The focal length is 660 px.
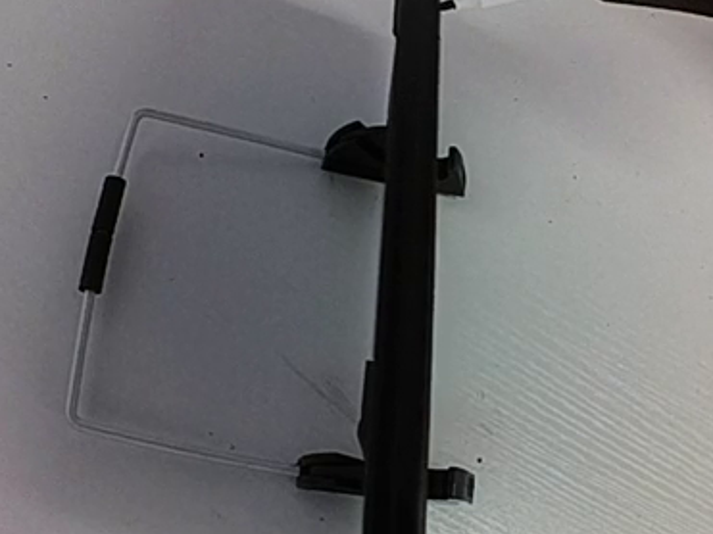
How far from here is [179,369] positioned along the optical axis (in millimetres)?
274

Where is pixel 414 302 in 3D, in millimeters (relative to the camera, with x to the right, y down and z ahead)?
(6, 4, 73)

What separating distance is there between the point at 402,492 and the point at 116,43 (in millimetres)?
339

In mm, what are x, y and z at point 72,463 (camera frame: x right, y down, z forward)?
(-119, 81, 246)

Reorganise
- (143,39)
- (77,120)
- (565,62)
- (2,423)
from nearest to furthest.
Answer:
(2,423)
(77,120)
(143,39)
(565,62)

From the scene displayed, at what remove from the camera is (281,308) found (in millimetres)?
296

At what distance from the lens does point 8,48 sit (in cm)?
32.3

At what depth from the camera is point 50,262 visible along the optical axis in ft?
0.920

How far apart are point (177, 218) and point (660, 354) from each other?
26.2 cm

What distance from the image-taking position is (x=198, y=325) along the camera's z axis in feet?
0.933

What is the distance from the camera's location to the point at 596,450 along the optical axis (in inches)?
11.75

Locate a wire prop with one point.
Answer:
(85, 323)

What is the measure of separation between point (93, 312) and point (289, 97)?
0.511 ft

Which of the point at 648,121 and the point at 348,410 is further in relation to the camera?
the point at 648,121

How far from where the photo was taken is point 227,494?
256mm

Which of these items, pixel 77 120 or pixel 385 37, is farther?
pixel 385 37

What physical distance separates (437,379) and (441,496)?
5.7 centimetres

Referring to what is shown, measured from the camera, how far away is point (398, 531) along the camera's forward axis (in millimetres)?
71
